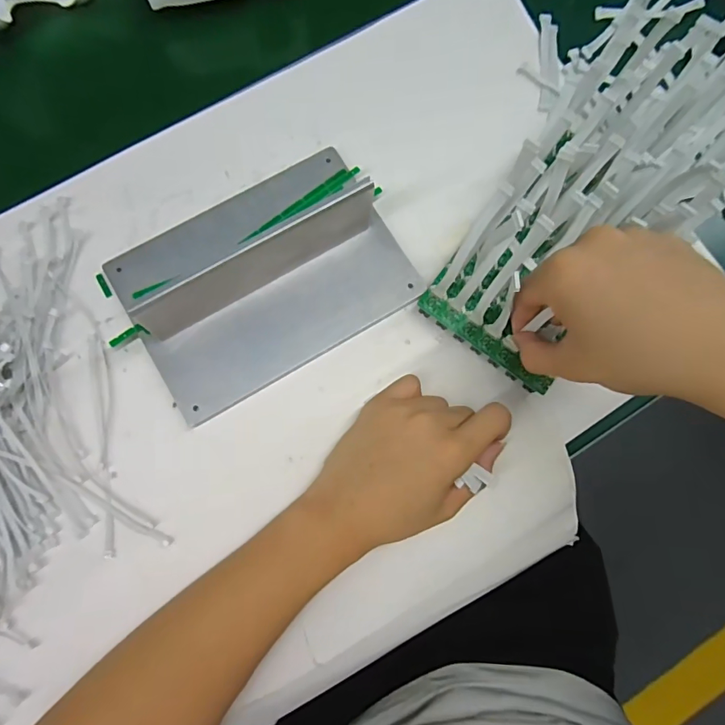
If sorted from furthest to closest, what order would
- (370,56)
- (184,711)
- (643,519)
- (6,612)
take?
(643,519) → (370,56) → (6,612) → (184,711)

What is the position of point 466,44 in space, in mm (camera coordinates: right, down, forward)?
(87, -267, 404)

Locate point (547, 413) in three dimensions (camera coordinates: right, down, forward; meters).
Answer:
(0.136, 0.039, 0.336)

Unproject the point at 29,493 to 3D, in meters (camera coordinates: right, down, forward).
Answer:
(-0.230, 0.091, 0.296)

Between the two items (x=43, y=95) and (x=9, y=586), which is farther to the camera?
(x=43, y=95)

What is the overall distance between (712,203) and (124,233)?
1.301ft

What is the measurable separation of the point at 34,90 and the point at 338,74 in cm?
28.8

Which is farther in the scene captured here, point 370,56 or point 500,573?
point 370,56

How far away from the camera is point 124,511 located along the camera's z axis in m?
0.30

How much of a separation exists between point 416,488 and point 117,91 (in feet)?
1.50

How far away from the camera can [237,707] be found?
0.29 metres

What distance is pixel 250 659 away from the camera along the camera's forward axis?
246mm

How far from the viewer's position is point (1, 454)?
295 millimetres

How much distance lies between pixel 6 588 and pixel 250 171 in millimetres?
349

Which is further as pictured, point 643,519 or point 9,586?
point 643,519

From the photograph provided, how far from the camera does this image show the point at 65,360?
32.1 cm

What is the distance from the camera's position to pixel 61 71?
418 mm

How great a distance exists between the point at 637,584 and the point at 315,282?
3.025 ft

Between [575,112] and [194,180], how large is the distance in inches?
10.81

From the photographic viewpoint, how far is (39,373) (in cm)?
31.2

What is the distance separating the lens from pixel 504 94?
0.40 m

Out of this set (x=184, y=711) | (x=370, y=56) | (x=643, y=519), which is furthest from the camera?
(x=643, y=519)

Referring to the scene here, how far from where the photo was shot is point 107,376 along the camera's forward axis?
0.32 meters
